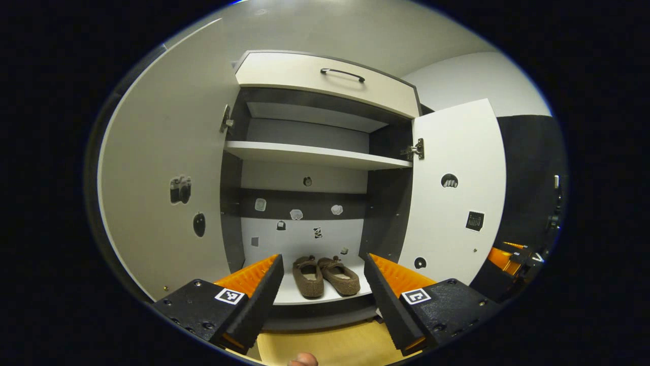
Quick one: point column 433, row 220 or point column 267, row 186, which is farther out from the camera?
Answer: point column 267, row 186
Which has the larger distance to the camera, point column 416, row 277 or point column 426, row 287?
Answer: point column 416, row 277
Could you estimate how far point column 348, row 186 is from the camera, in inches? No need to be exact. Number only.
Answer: 24
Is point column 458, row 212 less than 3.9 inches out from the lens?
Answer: no
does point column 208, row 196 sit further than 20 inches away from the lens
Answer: no
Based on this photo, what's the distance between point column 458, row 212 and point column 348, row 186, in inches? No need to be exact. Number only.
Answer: 16
